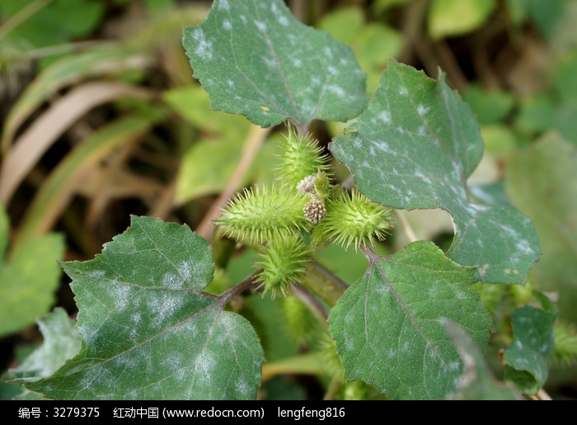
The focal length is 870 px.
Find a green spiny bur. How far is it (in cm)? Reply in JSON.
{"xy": [264, 214], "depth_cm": 18.9}
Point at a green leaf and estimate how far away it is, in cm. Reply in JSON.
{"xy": [155, 324], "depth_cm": 19.2}
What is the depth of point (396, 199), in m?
0.184
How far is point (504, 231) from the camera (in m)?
0.207
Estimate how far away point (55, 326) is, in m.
0.240
